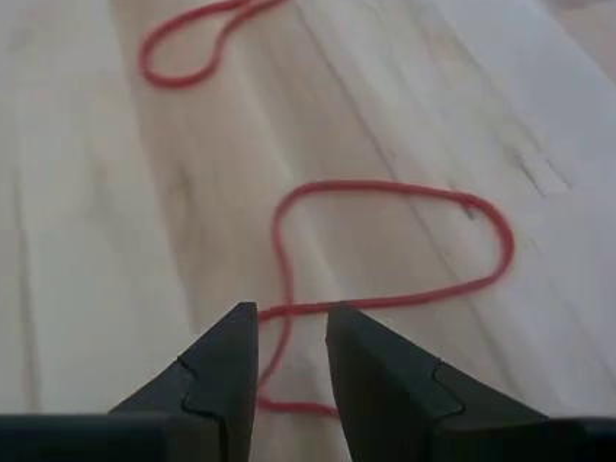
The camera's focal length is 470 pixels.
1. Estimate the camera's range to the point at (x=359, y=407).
About 8.6cm.
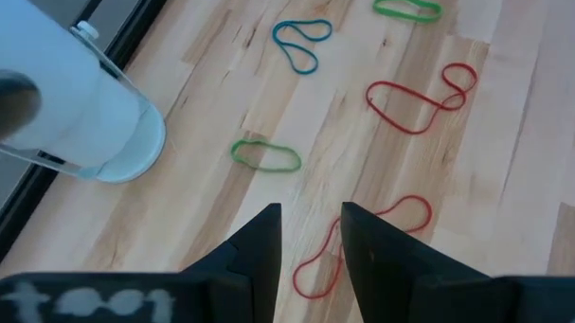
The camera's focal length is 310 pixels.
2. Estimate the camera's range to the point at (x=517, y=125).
About 28.8cm.
